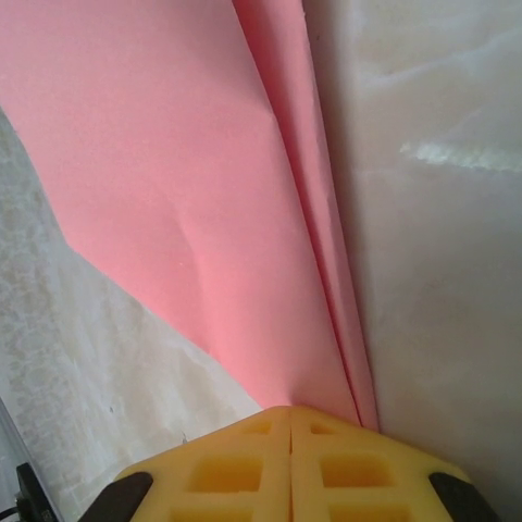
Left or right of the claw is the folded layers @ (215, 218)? left
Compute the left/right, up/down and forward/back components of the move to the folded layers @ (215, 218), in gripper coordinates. left by 0.016 metres, then up by 0.043 metres, then forward by 0.016 metres
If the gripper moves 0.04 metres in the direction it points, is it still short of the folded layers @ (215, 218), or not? no
